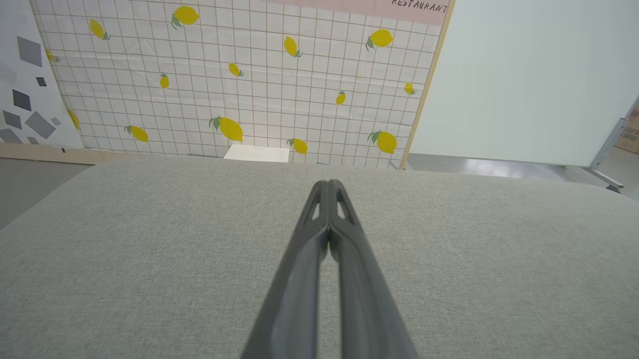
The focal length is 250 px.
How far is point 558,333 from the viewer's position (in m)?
0.205

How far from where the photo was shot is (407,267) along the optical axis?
249 millimetres

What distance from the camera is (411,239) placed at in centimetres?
28.4

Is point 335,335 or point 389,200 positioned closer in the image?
point 335,335

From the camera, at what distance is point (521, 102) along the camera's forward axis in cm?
100.6

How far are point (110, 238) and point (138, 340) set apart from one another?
0.417 feet

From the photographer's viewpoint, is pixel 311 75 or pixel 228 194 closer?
pixel 228 194

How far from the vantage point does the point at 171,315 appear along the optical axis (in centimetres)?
19.5

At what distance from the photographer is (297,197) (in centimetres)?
33.6

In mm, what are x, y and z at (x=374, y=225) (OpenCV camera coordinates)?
(69, 66, 299)

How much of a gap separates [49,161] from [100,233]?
1.034 metres

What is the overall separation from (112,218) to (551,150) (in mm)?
1606

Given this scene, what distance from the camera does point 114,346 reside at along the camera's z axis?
17.3 cm

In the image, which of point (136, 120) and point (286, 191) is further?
point (136, 120)

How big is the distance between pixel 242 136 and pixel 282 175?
555mm

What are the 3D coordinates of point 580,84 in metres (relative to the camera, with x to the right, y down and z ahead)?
(1.099, -0.367, 0.968)

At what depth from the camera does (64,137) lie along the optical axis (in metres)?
0.851

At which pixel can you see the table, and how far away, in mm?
(150, 240), 256 mm
